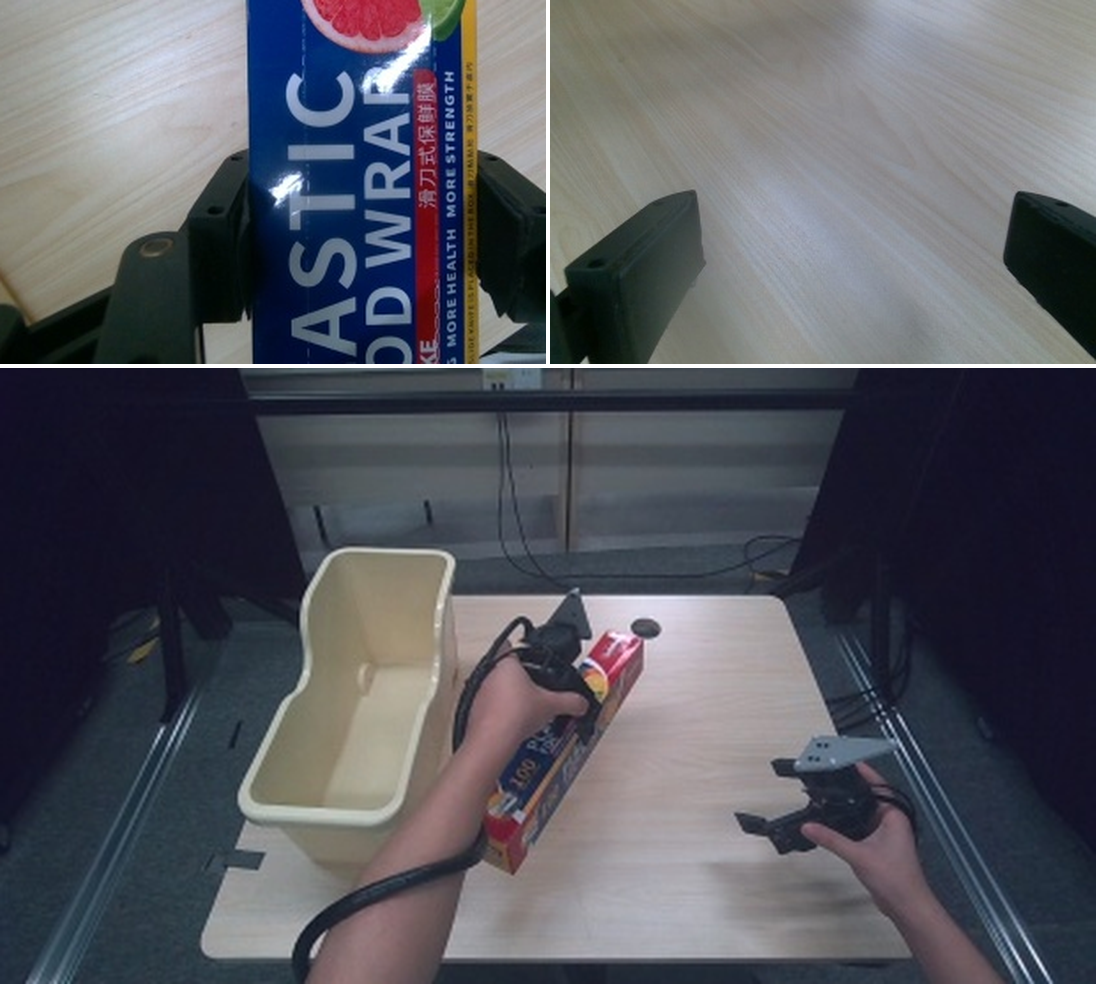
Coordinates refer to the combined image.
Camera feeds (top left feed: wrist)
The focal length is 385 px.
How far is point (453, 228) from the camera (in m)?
0.08
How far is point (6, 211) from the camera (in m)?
0.21
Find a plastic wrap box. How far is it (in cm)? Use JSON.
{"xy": [358, 170], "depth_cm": 8.2}
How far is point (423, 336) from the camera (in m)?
0.08
